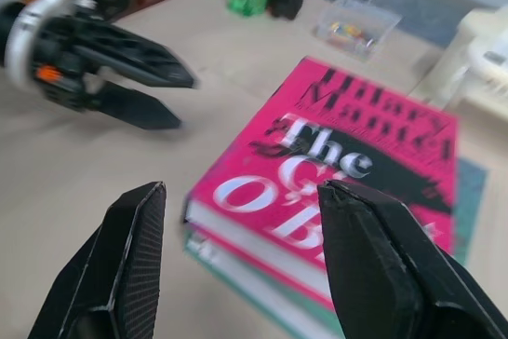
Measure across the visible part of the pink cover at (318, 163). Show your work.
Real size ≈ 15.4 cm
Opposite edges: (242, 132), (451, 218)
Apparent size = √((451 − 242)² + (218 − 132)²) = 226 px
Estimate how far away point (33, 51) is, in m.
0.249
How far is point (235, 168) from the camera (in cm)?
24.9
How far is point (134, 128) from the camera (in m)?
0.330
